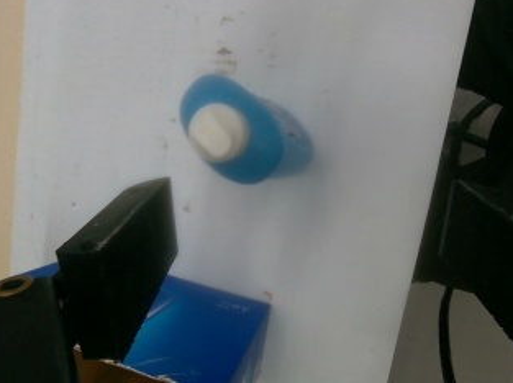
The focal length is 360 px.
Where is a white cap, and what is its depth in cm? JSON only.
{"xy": [218, 131], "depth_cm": 19.2}
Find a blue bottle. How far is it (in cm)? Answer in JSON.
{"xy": [248, 136], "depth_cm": 20.4}
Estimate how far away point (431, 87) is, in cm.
34.4
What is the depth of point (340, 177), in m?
0.372
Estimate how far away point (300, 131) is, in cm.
34.6
